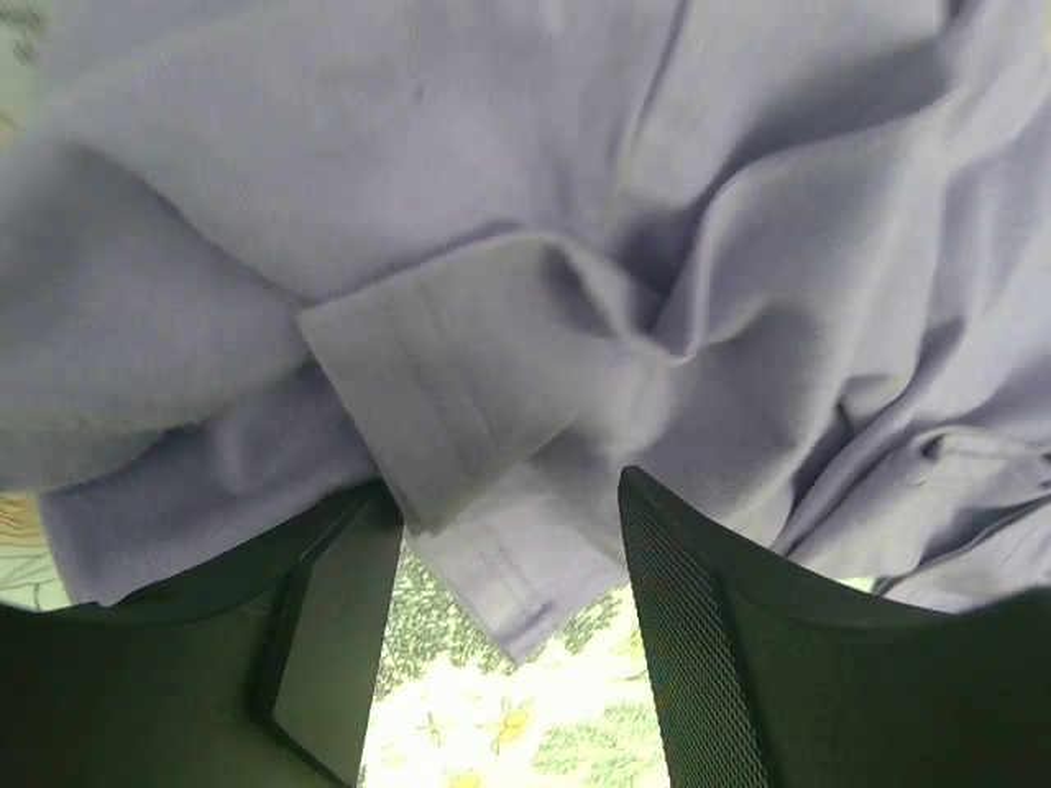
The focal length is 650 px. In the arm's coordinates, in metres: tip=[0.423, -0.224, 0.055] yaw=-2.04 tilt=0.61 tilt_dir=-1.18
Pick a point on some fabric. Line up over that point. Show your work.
Fabric: pixel (490, 255)
Where the gripper would land: (506, 477)
Offset right in the image ~ -0.003 m
Offset up in the image ~ 0.051 m
Image right, in the arm's axes = (cos(yaw), sin(yaw)) = (cos(-2.04), sin(-2.04)) = (-0.452, -0.892)
Image up, in the arm's axes = (-sin(yaw), cos(yaw)) = (0.892, -0.452)
Move = offset right * image right + offset up * image up = -0.003 * (-0.452, -0.892) + 0.051 * (0.892, -0.452) = (0.047, -0.020) m
Target = tip + move = (0.423, -0.224) + (0.047, -0.020) = (0.470, -0.244) m
Distance to move = sqrt(0.047**2 + (-0.020)**2) = 0.051 m
Already lined up (within 0.02 m)? 0.051 >= 0.02, so no
